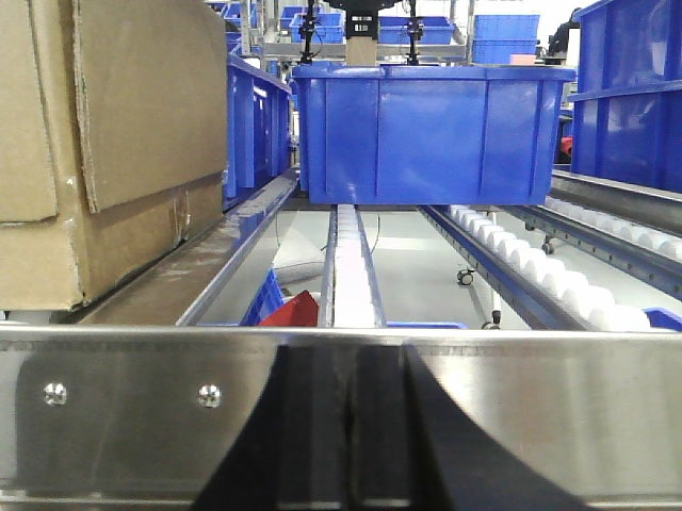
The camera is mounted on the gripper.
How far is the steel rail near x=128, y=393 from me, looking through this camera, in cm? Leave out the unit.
20.8
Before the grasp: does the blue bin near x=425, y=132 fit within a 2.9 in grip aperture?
no
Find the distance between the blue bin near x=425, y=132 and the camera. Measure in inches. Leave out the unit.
26.2
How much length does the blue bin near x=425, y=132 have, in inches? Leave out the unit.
12.7
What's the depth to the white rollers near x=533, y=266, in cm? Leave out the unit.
42.3
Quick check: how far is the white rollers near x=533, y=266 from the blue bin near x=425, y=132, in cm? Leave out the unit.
29.3
